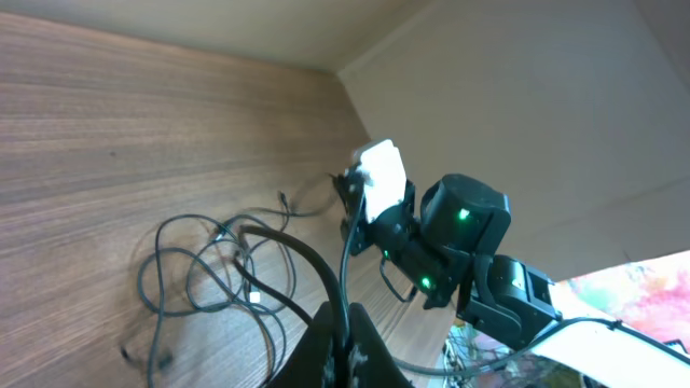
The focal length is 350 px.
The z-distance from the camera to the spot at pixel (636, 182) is 0.749 m.
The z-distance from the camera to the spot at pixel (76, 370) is 0.317 m.
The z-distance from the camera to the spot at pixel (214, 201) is 0.513 m.
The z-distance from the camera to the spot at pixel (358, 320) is 0.079 m.
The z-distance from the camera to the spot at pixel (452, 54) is 0.891 m.
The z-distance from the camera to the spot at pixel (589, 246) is 0.816 m.
